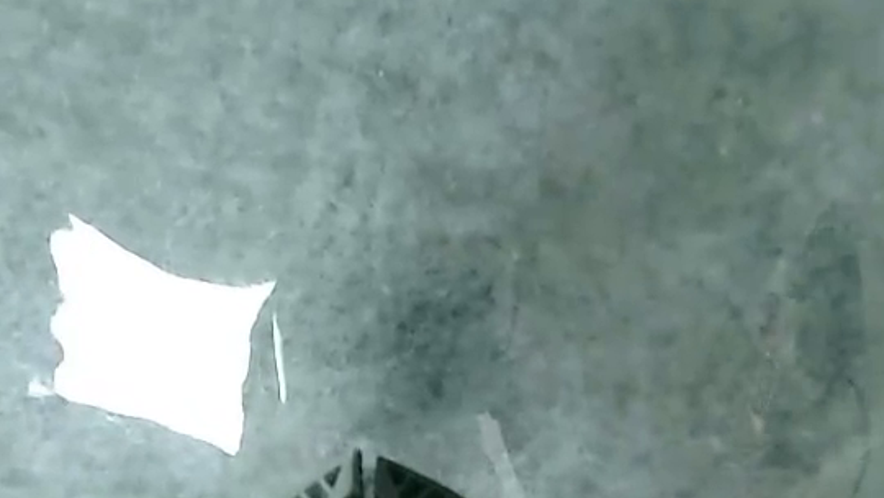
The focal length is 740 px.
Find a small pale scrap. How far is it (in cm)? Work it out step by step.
Position in the image: (154, 343)
Opposite edges: (61, 305), (248, 367)
Apparent size = √((248 − 61)² + (367 − 305)²) = 197 px
True size ≈ 3.1 cm
Depth = focal length × true size / apparent size = 740 × 3.1 / 197 = 11.6 cm
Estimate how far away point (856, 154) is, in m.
0.11
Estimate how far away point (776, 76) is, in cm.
10.6
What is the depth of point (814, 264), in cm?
11.5
